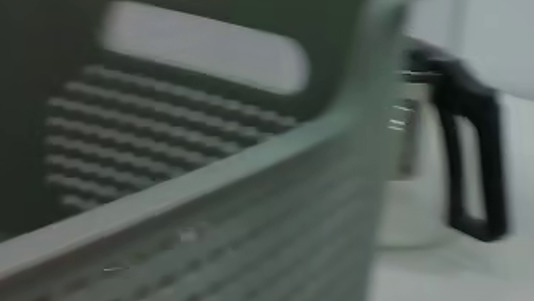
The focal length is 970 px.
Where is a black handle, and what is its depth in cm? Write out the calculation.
Pixel: (461, 93)
Opposite edges: (447, 53), (491, 240)
Size in the image = √((491 − 447)² + (240 − 53)²) = 192 px
Real size ≈ 11.3 cm
Distance = focal length × real size / size in the image = 970 × 11.3 / 192 = 57.1 cm
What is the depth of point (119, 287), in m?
0.230
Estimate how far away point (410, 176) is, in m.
0.615
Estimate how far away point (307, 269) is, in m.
0.322
